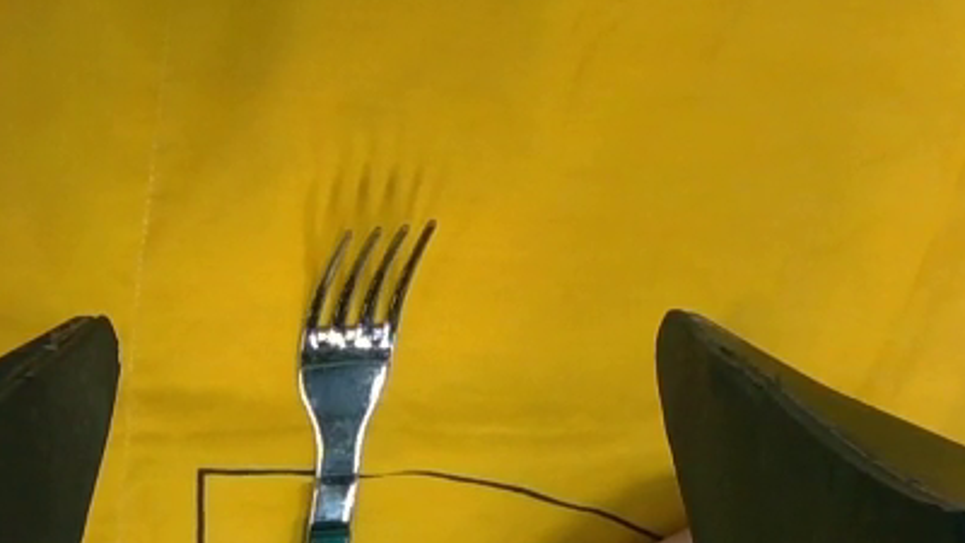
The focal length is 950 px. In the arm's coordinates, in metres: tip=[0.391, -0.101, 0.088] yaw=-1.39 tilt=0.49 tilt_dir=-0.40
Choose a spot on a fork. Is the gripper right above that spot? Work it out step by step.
Fork: pixel (346, 343)
Where the gripper would land: (300, 168)
Gap right in the picture ≈ 0.009 m
Gap up in the picture ≈ -0.049 m
Picture right, in the arm's axes = (cos(yaw), sin(yaw)) = (cos(-1.39), sin(-1.39)) = (0.180, -0.984)
Picture up, in the arm's axes = (-sin(yaw), cos(yaw)) = (0.984, 0.180)
Move = gap right × picture right + gap up × picture up = 0.009 × (0.180, -0.984) + (-0.049) × (0.984, 0.180) = (-0.047, -0.018) m
New position = tip + move = (0.391, -0.101) + (-0.047, -0.018) = (0.344, -0.119) m
Length of the move = √((-0.047)² + (-0.018)²) = 0.050 m
Lined up (within 0.02 m)? 0.050 ≥ 0.02, so no
